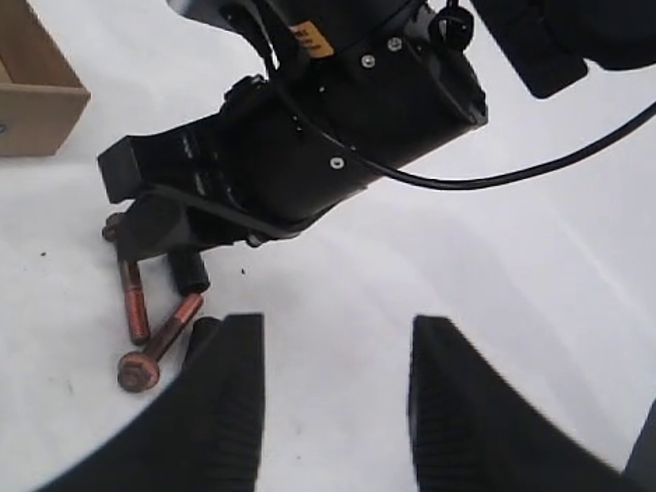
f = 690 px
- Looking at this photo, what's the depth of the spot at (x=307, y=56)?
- It's 252 millimetres away.
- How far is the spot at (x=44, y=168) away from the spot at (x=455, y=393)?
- Estimated: 349 millimetres.
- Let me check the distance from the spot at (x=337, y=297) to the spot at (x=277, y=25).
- My estimate is 239 millimetres.
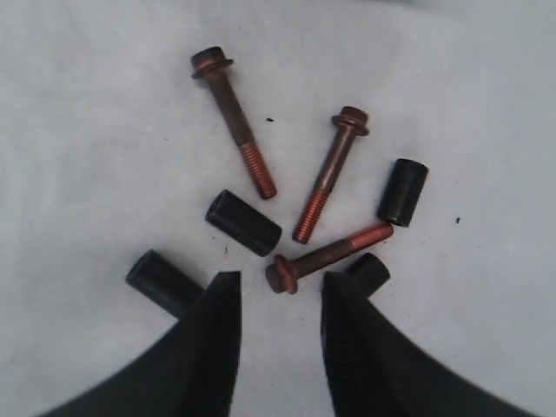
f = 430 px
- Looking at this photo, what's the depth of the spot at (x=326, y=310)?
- It's 107 millimetres away.
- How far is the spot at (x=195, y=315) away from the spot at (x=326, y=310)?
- Estimated: 34 millimetres.
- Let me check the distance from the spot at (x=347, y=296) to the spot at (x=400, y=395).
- My estimate is 36 millimetres.
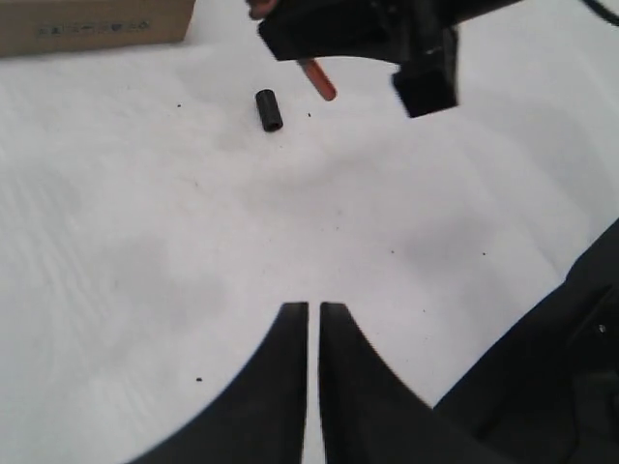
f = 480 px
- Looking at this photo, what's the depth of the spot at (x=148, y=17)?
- It's 379 millimetres away.
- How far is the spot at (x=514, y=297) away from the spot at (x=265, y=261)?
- Estimated: 240 millimetres.
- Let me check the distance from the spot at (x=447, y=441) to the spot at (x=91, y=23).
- My estimate is 382 millimetres.
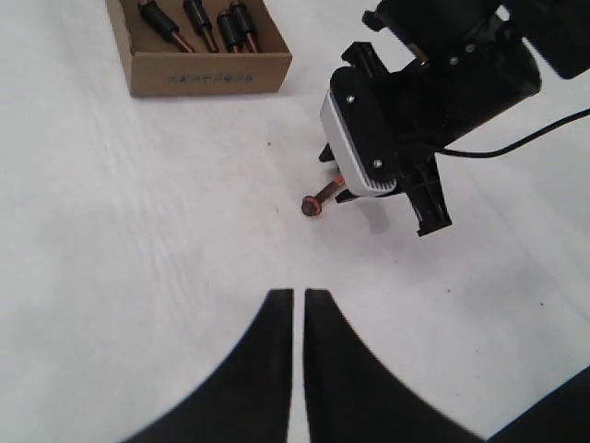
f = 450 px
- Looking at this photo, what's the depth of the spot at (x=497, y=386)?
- It's 400 millimetres away.
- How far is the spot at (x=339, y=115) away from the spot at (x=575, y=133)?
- Estimated: 496 millimetres.
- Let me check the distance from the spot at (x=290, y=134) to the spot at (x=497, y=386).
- My estimate is 306 millimetres.
